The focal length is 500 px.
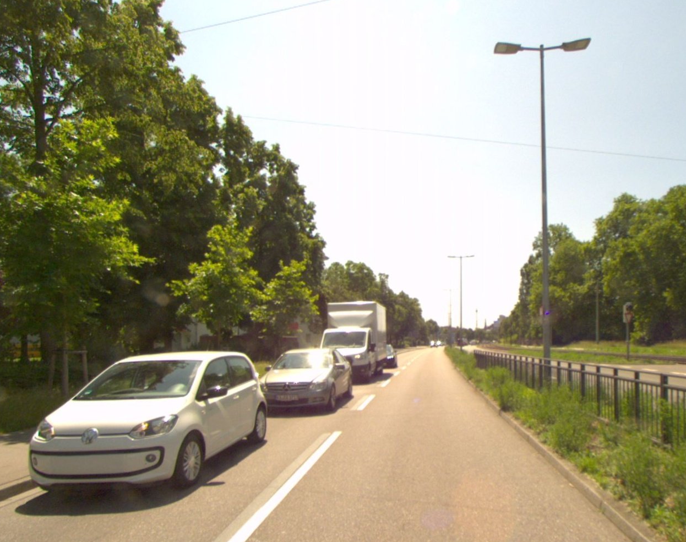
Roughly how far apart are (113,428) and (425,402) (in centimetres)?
879

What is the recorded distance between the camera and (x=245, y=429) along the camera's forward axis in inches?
283

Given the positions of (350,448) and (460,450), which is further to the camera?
(350,448)

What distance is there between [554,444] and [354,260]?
60810 mm

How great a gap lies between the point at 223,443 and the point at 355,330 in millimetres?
14572

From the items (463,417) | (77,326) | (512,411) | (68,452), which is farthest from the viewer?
(77,326)

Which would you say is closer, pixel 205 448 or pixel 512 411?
pixel 205 448

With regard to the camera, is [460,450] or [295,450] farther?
[295,450]

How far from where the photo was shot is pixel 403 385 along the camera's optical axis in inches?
713

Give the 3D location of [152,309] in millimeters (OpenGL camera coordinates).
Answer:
(-9121, -2035, -25999)

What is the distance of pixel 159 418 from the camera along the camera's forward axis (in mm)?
5543

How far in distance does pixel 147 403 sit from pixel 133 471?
2.35 meters

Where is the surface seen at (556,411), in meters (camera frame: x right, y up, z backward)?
(3.09, -2.00, -6.66)

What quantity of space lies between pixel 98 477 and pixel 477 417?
735 cm

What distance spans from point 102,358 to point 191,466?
15.0 m

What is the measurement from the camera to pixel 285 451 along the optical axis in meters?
7.69

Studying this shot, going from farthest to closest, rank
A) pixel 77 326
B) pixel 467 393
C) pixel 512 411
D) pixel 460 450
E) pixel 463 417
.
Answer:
pixel 467 393 → pixel 77 326 → pixel 463 417 → pixel 512 411 → pixel 460 450

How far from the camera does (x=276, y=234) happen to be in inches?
1527

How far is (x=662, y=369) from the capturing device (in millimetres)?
22506

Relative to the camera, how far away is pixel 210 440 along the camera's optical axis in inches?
238

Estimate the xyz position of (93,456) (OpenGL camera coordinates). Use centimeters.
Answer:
(-239, -183, -504)

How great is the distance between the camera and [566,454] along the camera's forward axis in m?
5.41

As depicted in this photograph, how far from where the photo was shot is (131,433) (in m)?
5.19
